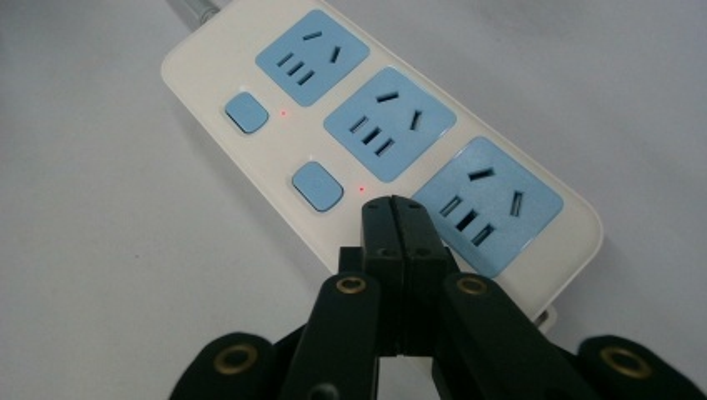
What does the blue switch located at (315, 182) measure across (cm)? 1.1
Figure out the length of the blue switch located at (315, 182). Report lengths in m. 0.018
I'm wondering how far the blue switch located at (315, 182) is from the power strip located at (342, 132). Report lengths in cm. 2.0
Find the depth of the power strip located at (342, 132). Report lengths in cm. 12.6
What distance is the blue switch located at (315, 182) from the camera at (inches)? 4.8
